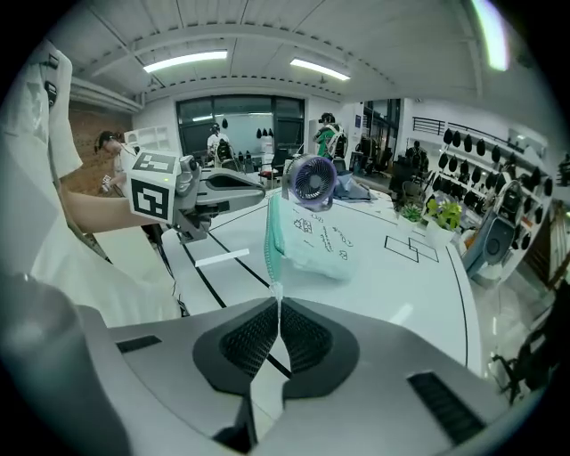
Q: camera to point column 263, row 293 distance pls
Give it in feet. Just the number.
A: 0.7
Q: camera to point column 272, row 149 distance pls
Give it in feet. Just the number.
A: 11.2
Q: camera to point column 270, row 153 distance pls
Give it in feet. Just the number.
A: 10.6
